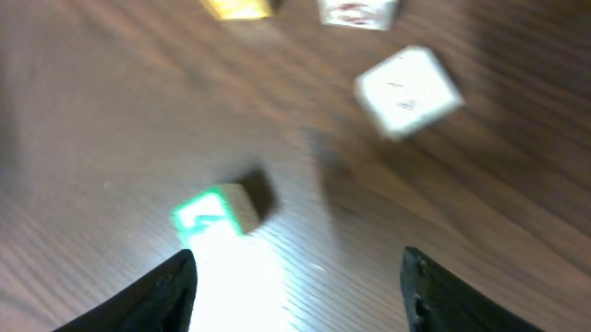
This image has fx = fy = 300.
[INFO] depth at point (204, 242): 5.9 inches.
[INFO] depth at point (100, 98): 7.8 inches.
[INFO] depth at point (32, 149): 8.1 inches.
